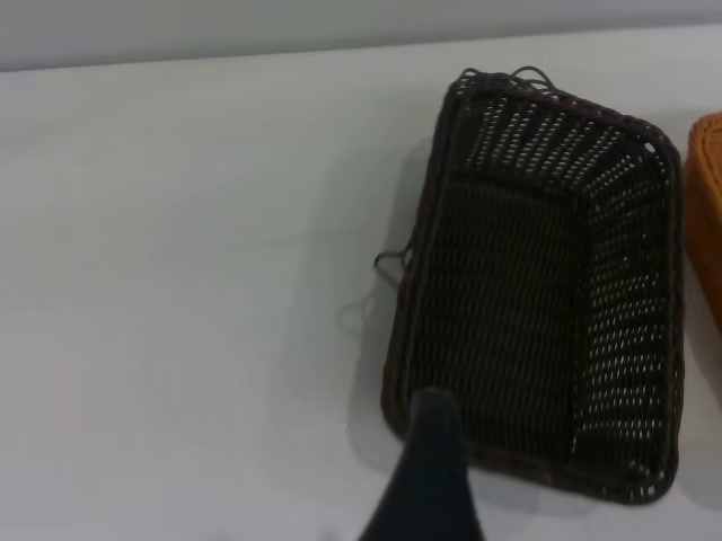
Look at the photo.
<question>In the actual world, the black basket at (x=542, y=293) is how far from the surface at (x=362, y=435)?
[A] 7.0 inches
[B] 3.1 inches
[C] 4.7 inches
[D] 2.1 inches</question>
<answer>[A]</answer>
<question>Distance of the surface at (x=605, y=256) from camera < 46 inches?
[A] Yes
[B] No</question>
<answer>[A]</answer>
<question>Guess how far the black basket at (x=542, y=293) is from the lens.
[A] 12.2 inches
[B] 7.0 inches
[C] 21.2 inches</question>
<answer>[C]</answer>
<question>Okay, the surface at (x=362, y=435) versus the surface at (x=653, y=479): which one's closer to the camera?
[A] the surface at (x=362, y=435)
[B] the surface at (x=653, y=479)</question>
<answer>[B]</answer>
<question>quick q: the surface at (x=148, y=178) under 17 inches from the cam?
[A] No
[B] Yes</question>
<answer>[A]</answer>
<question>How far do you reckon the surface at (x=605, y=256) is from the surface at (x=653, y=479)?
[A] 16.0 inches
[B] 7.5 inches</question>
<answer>[B]</answer>
